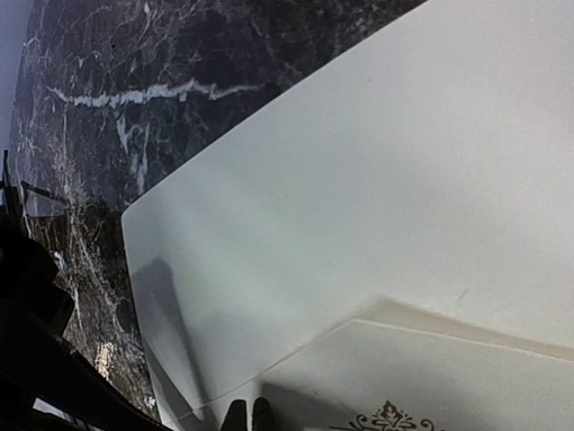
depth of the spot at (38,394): 7.8 cm
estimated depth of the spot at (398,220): 6.9 cm
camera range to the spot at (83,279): 19.8 cm
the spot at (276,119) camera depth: 9.0 cm
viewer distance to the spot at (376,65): 7.1 cm
